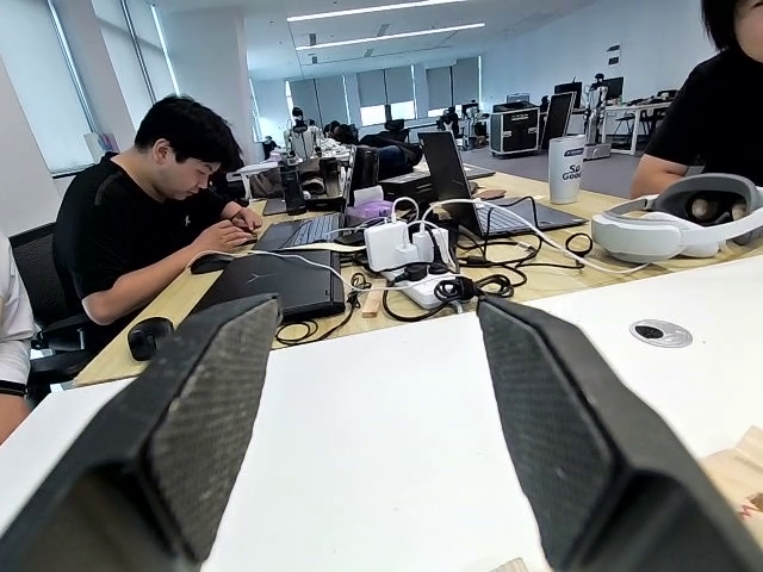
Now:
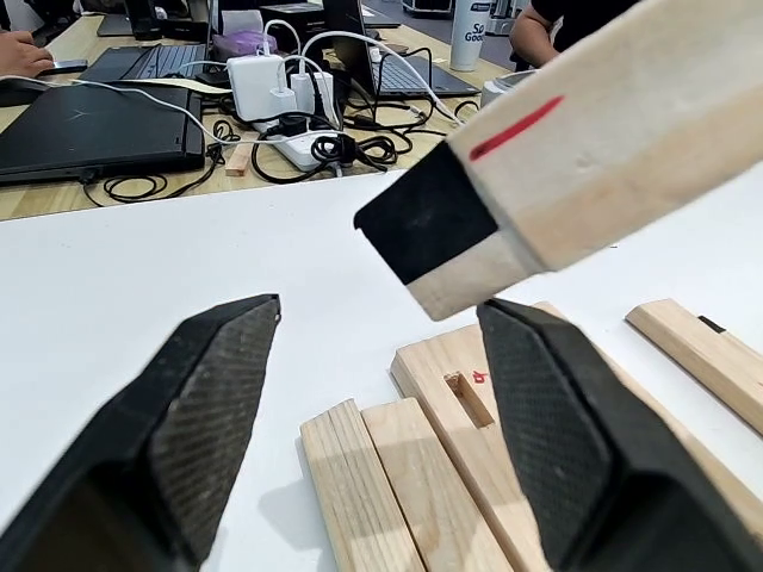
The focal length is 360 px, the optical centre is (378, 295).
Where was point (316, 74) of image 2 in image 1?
[434, 231]
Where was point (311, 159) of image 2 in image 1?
[434, 298]
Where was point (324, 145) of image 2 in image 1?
[445, 287]
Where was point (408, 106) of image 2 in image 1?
[515, 242]
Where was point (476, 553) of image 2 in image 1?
out of view
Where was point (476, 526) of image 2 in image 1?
out of view
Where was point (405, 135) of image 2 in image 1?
[518, 269]
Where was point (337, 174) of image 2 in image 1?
[458, 310]
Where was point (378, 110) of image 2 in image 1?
[487, 248]
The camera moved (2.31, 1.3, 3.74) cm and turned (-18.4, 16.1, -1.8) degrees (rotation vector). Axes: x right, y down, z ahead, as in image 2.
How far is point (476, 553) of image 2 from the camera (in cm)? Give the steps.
In image 1: out of view, so can't triangulate
Depth by eye ≈ 16.2 cm
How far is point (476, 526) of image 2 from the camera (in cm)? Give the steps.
In image 1: out of view, so can't triangulate
Depth by eye ≈ 17.1 cm
